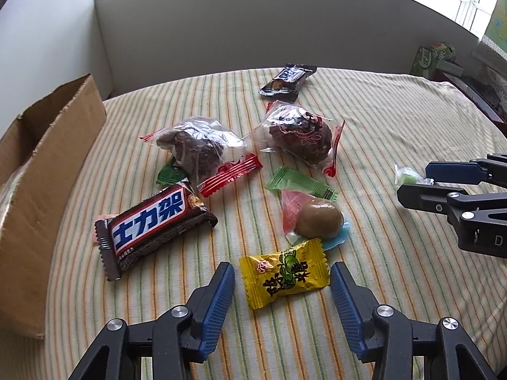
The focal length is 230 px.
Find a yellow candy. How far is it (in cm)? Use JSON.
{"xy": [284, 273], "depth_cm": 11.6}
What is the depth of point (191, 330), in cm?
7.1
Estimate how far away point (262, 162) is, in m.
0.176
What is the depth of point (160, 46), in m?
0.477
